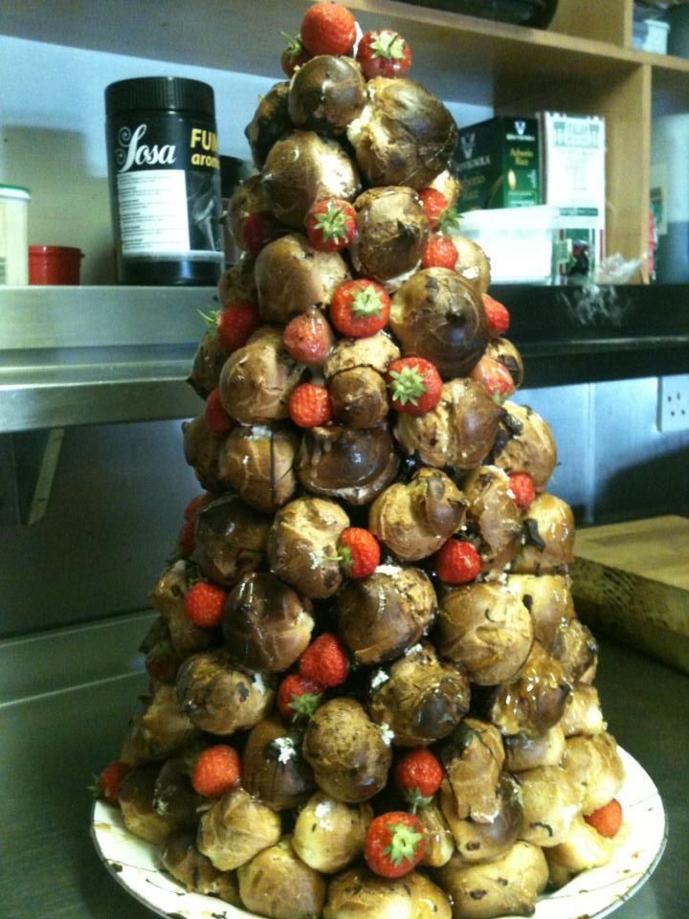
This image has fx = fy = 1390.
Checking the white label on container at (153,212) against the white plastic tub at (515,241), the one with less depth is the white label on container.
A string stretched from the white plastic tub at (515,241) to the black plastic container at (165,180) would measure 36.0 cm.
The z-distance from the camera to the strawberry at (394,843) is 82.3 cm.
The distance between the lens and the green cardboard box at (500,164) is 137.7 cm.
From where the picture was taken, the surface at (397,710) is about 84.3 cm away.
